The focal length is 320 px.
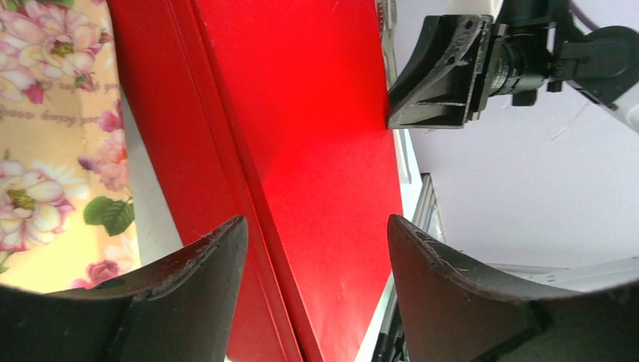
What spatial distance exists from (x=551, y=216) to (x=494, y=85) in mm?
487

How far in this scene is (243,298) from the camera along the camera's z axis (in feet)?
0.596

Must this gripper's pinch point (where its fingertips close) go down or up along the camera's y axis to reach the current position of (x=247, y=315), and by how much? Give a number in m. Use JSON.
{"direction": "down", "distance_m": 0.059}

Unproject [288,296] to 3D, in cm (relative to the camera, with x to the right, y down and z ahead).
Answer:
(-1.7, 6.0, 17.1)

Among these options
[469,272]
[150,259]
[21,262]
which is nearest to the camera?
[469,272]

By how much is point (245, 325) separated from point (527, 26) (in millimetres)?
382

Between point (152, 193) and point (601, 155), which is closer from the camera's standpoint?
point (152, 193)

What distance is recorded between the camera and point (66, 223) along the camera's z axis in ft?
0.470

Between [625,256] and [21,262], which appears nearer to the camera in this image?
[21,262]

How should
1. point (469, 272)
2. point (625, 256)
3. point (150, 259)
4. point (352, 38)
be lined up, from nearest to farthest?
point (469, 272) < point (150, 259) < point (352, 38) < point (625, 256)

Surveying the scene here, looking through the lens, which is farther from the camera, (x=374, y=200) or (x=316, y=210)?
(x=374, y=200)

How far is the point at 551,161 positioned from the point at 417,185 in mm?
246

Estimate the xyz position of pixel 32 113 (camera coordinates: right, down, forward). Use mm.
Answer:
(-122, -29, 135)

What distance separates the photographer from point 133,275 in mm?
80

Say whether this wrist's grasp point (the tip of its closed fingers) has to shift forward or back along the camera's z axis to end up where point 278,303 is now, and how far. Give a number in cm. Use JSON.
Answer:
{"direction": "forward", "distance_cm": 2.3}

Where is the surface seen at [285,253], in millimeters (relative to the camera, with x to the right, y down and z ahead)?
(-18, 36, 162)

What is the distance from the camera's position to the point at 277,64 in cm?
17.0

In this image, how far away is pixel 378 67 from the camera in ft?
0.965

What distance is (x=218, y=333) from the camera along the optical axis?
104mm

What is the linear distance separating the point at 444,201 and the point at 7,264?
746 millimetres

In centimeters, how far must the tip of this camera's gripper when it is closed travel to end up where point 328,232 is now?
5.3

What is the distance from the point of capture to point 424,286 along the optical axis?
0.096 meters

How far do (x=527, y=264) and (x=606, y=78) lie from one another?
0.585 metres

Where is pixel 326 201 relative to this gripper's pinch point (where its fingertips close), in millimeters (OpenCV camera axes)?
(5, -5, 53)

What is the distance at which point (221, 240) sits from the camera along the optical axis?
0.109 metres

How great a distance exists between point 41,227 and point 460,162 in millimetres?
678

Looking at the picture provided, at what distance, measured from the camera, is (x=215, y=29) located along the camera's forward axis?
13.7 cm
